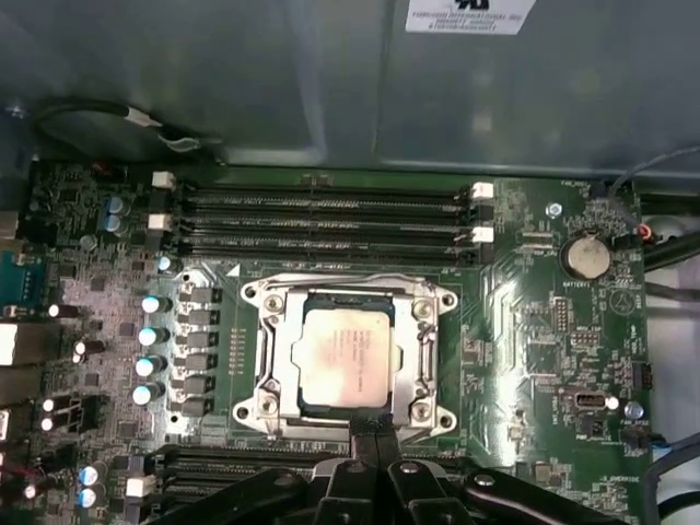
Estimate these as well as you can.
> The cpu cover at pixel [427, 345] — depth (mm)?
Approx. 198 mm.
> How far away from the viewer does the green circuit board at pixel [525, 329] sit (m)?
Approx. 0.21 m.
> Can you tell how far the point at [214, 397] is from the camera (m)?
Approx. 0.20 m.
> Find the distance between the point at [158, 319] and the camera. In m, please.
Approx. 0.21 m.
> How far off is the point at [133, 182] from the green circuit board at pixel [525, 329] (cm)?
Approx. 20 cm.
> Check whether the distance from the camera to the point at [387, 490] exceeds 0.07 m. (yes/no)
Yes.
